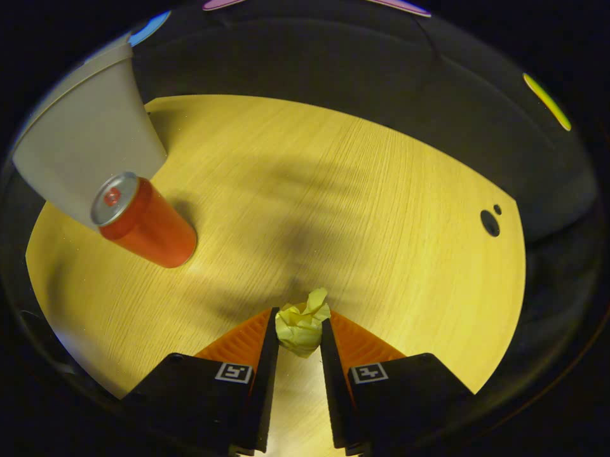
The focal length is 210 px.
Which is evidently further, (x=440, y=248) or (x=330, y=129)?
(x=330, y=129)

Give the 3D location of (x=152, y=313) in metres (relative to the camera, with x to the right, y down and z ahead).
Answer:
(-0.171, 0.109, 0.160)

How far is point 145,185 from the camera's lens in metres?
0.102

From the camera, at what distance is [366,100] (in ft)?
0.830

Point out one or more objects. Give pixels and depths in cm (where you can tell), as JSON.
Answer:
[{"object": "pop can", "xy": [145, 221], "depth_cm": 10.7}, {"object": "yellow wooden table", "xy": [326, 203], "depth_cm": 22.9}, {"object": "bin wall", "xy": [85, 152]}, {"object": "crumpled yellow paper", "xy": [301, 326], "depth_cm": 11.5}]

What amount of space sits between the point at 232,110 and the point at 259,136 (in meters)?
0.123

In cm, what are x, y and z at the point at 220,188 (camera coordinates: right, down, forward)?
(-10.3, -5.7, 23.0)

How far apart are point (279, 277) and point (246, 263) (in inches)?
1.48

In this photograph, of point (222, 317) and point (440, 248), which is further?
point (440, 248)

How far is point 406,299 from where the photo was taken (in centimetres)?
18.9

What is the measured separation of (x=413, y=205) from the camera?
238mm

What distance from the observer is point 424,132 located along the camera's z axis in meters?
0.267

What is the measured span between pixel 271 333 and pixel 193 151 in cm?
30.2

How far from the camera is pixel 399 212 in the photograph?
0.232 m

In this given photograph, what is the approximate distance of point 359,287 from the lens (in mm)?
192

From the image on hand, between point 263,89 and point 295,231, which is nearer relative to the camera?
point 295,231

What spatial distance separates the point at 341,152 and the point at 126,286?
35.6 centimetres

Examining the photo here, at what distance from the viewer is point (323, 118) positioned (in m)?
0.299
